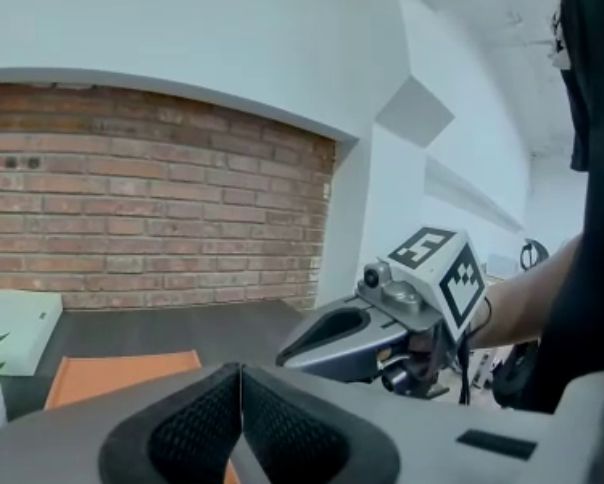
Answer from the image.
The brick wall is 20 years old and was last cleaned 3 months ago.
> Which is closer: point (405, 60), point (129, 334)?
point (129, 334)
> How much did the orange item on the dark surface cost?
Can't tell from the photo.
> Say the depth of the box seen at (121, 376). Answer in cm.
29.4
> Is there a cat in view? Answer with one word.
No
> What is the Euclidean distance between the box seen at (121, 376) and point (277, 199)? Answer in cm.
76.7
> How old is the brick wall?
20 years old
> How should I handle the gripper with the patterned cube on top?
Hold it by its handle and avoid knocking the cube or pulling on the cables.
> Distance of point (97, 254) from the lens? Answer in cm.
55.8
